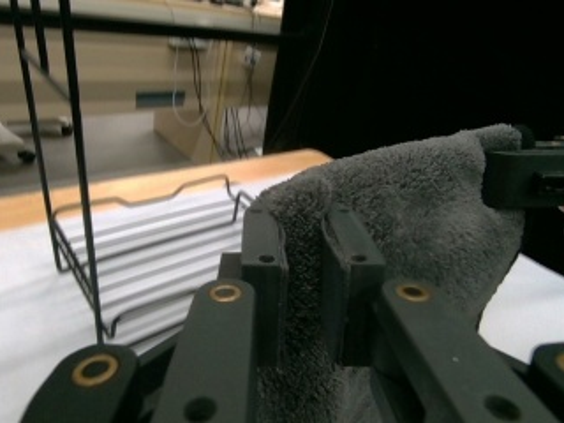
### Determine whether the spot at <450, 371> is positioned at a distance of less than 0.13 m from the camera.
Yes

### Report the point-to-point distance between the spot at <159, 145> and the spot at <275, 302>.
2.10 m

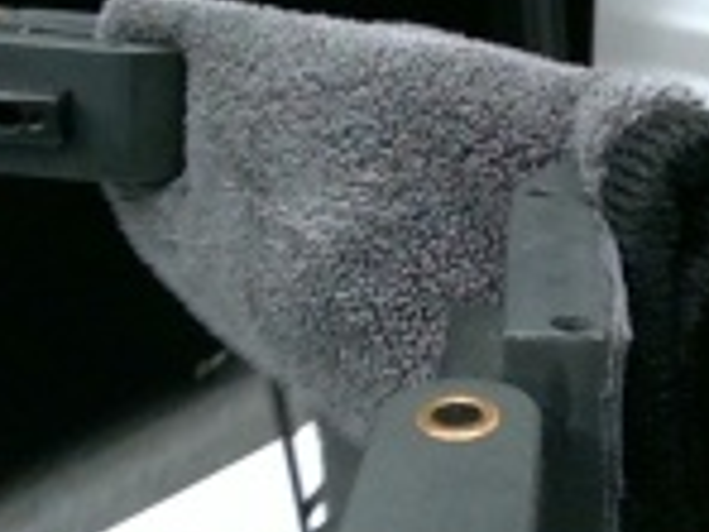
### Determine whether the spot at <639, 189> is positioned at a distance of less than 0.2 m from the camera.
Yes

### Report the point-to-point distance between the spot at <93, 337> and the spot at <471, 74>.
1.54 m

